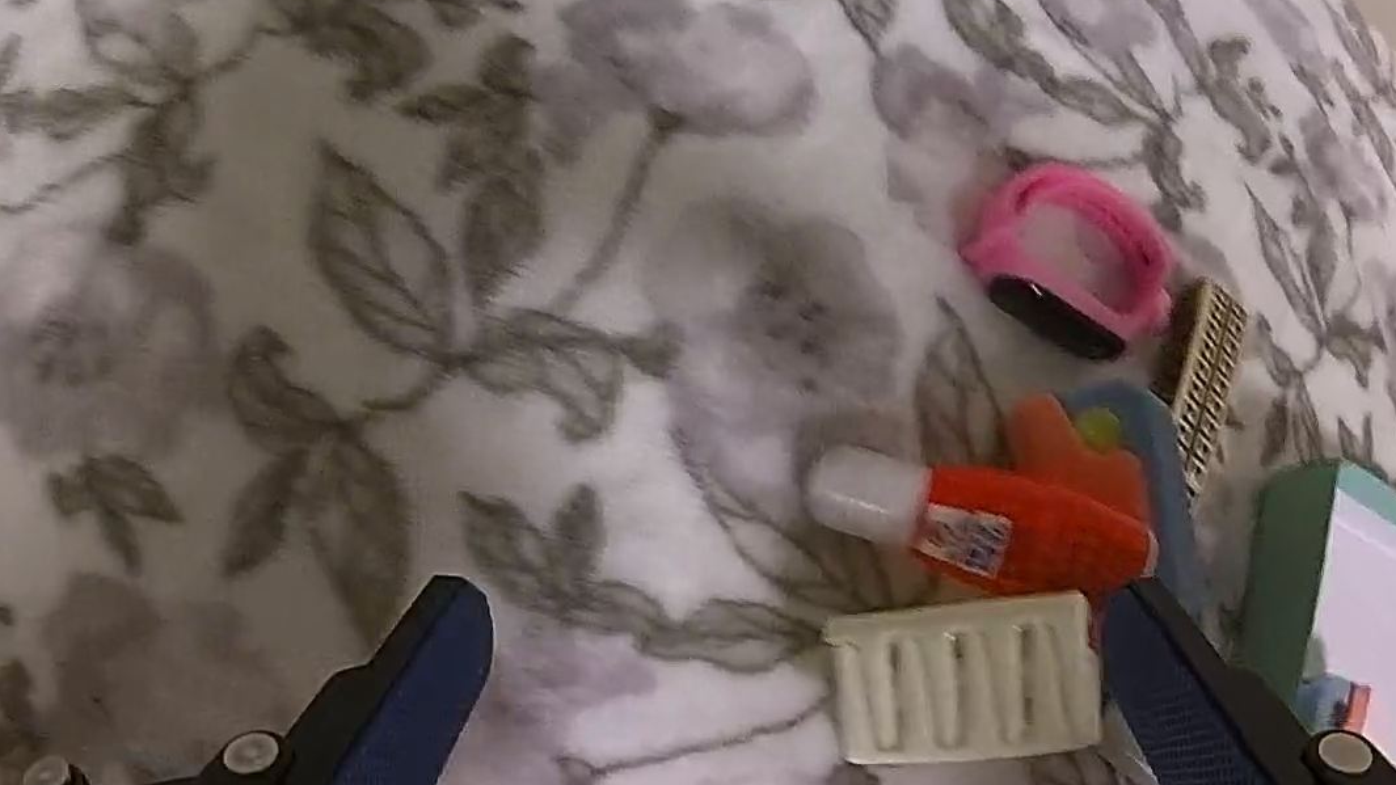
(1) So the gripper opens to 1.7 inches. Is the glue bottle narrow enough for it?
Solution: yes
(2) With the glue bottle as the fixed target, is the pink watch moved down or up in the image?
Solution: down
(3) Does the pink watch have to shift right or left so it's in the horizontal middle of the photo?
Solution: left
